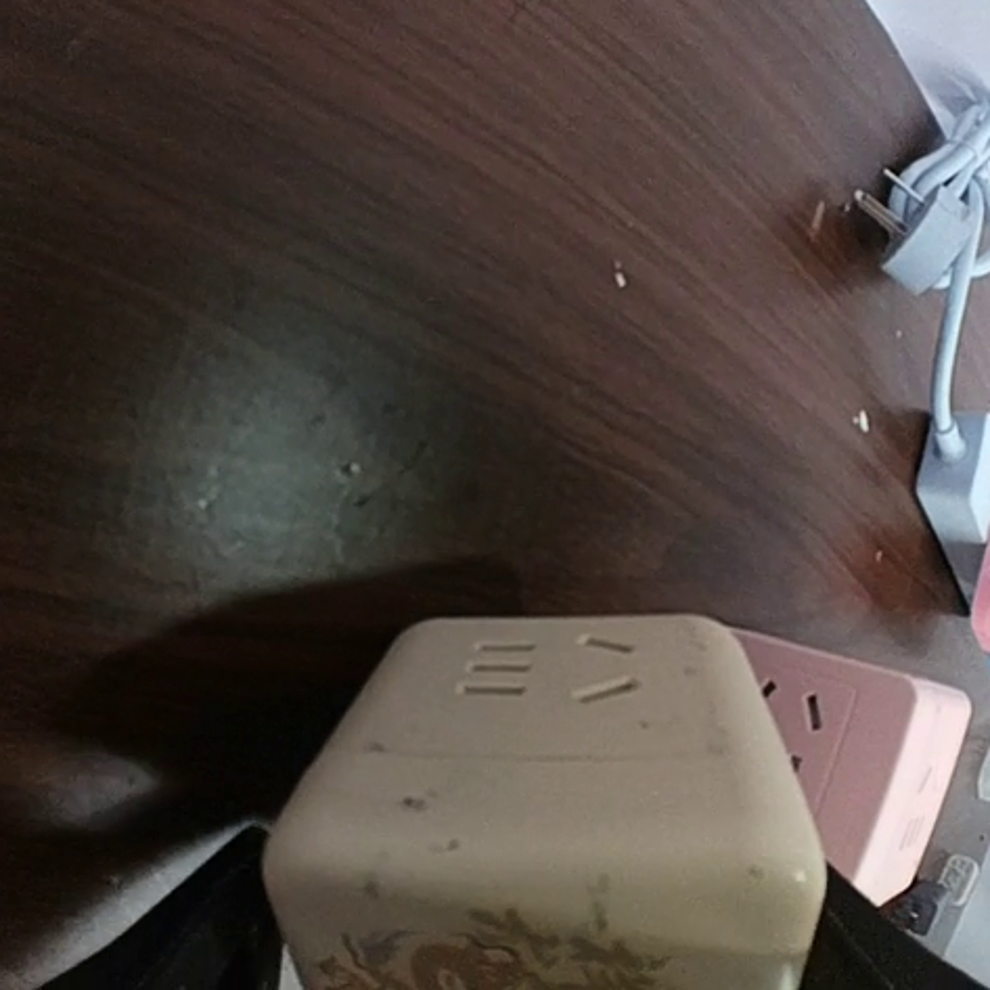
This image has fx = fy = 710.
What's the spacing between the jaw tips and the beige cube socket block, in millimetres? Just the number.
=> 37
